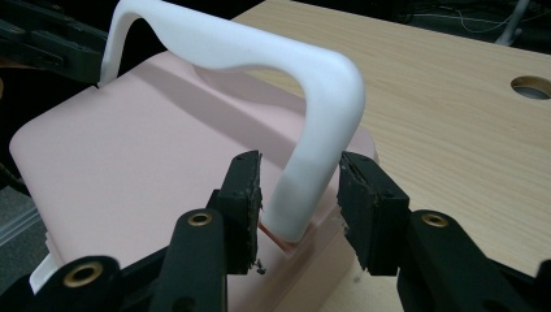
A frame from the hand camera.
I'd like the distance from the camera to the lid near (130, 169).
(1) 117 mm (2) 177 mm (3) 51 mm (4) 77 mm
(2) 177 mm
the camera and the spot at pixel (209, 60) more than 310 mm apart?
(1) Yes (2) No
(2) No
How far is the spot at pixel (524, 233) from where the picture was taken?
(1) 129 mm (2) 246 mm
(2) 246 mm
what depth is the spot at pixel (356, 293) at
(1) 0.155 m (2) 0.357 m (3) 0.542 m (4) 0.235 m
(4) 0.235 m
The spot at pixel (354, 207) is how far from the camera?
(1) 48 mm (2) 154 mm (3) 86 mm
(3) 86 mm
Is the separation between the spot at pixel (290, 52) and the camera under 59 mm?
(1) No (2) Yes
(1) No
